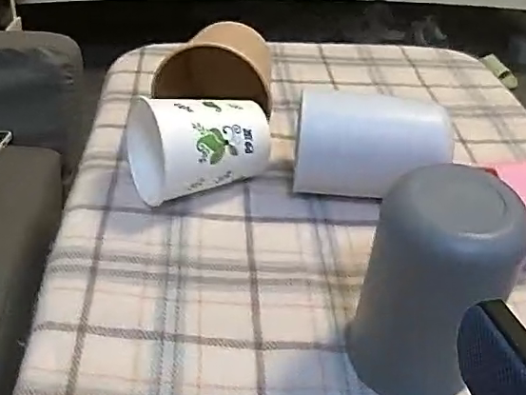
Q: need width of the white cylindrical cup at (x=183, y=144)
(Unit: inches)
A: 2.3 inches
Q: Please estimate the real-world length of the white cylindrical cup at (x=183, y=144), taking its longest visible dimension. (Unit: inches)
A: 3.9 inches
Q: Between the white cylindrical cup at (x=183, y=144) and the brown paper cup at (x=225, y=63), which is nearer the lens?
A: The white cylindrical cup
